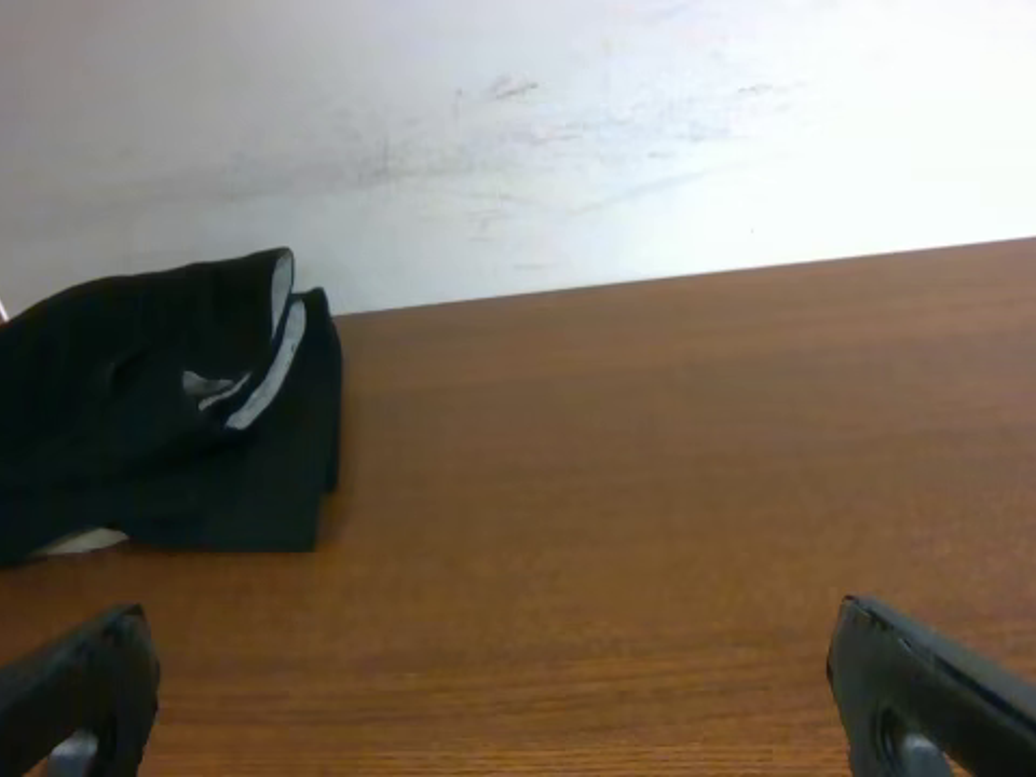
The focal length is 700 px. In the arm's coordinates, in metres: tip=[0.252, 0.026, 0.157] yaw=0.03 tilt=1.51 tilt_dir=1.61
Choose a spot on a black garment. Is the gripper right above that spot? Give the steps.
Black garment: pixel (130, 411)
Spot straight below the gripper: below the picture
Error right in the picture ≈ -0.229 m
Error up in the picture ≈ 0.272 m
Picture right, in the arm's axes = (cos(yaw), sin(yaw)) = (cos(0.03), sin(0.03)) = (1.000, 0.030)
Picture up, in the arm's axes = (-sin(yaw), cos(yaw)) = (-0.030, 1.000)
Move = error right × picture right + error up × picture up = -0.229 × (1.000, 0.030) + 0.272 × (-0.030, 1.000) = (-0.237, 0.265) m
New position = tip + move = (0.252, 0.026) + (-0.237, 0.265) = (0.015, 0.291) m
Distance to move = √((-0.237)² + 0.265²) = 0.356 m
Lined up (within 0.02 m)? 0.356 ≥ 0.02, so no
